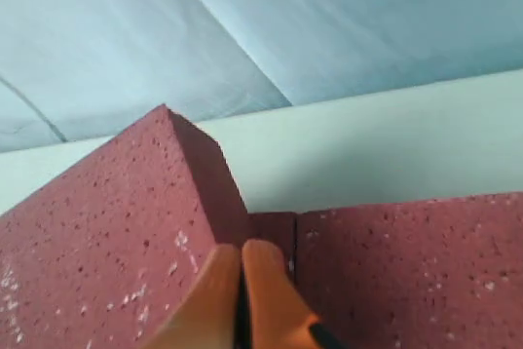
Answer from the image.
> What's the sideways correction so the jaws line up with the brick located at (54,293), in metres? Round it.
0.08 metres left
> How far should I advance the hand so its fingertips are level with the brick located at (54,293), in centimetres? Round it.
7 centimetres
